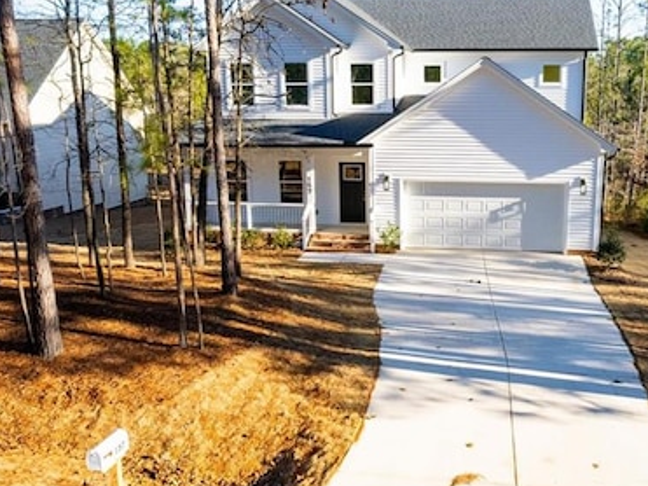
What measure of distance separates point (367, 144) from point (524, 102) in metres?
4.39

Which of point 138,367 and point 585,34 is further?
point 585,34

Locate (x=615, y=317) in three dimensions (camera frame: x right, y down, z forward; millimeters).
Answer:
(5594, 1431, 11546)

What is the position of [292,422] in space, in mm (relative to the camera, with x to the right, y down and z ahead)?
(-355, 2142, 7715)

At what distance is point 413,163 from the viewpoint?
17.4 m

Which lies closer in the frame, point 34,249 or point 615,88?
point 34,249

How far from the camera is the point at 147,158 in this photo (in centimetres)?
1424

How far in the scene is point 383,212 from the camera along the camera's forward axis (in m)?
17.9

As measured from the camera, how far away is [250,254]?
17864mm

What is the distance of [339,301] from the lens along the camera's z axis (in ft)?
42.1

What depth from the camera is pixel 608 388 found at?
8.30 metres

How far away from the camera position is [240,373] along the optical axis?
8.79 meters

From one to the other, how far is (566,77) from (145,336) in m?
16.2

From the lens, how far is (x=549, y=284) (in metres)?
14.1

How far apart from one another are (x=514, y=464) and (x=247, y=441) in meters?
3.00

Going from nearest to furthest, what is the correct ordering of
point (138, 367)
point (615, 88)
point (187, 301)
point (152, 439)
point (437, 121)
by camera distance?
point (152, 439), point (138, 367), point (187, 301), point (437, 121), point (615, 88)

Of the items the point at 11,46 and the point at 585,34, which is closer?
the point at 11,46

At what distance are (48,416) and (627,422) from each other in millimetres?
6767

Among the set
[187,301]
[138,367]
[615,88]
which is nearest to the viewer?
[138,367]

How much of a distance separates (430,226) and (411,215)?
0.63 m

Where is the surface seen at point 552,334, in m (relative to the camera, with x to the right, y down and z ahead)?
(3.98, 1.60, 10.60)

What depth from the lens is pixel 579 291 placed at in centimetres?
1350

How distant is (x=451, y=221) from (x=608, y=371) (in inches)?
364
